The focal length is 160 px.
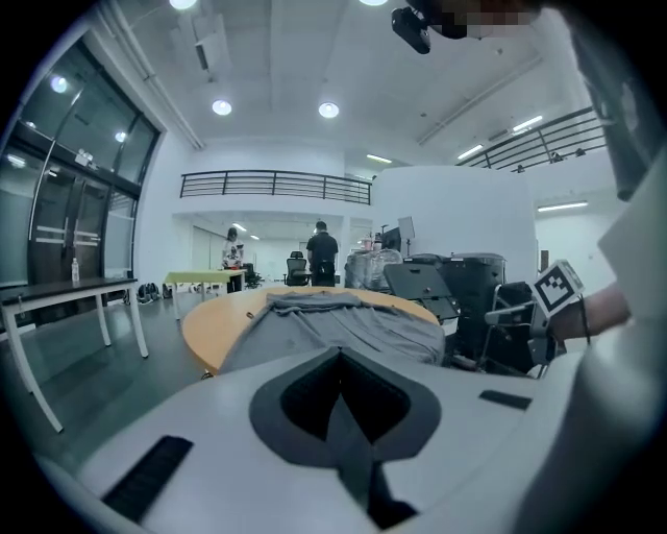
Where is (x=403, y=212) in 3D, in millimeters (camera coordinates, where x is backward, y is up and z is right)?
(-3252, 1274, 1498)

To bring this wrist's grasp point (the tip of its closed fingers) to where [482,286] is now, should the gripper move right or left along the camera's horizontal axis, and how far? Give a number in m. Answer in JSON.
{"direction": "right", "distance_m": 1.216}

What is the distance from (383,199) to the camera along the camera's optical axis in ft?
13.371

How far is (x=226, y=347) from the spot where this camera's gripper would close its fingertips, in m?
0.326

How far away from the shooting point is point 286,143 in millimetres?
4214

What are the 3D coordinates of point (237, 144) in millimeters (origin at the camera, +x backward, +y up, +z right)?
(-3805, 4055, -3232)

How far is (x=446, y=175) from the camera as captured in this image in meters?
2.103

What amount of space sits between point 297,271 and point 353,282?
226.9 centimetres

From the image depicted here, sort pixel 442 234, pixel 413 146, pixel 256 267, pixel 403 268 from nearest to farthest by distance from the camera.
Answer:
1. pixel 403 268
2. pixel 442 234
3. pixel 413 146
4. pixel 256 267

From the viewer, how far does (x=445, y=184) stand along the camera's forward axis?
84.90 inches

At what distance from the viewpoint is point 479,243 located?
1.693m

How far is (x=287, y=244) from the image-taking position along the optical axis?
806.9 centimetres

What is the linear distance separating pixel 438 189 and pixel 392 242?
133.3 cm

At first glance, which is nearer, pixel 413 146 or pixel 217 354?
pixel 217 354

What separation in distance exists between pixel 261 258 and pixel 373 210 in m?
6.082

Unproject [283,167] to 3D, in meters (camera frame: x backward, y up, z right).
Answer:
(-4.228, 3.141, -1.625)

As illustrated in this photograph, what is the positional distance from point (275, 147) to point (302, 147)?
0.880m

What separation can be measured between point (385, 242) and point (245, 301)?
3.157 meters

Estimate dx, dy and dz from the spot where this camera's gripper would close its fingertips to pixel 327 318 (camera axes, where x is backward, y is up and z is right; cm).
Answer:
(-40.0, -11.2, -3.8)

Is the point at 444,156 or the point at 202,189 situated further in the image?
the point at 444,156

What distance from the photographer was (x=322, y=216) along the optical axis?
4597 mm

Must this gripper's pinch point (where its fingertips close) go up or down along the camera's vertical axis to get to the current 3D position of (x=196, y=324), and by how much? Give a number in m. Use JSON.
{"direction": "down", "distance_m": 0.110}

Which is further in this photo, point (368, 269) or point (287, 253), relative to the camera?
point (287, 253)

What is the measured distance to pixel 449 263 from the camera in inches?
52.88

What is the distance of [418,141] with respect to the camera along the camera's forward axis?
493.1 centimetres

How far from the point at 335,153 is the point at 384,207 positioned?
266.6 centimetres

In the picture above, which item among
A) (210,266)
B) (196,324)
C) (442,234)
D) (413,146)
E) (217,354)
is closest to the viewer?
(217,354)
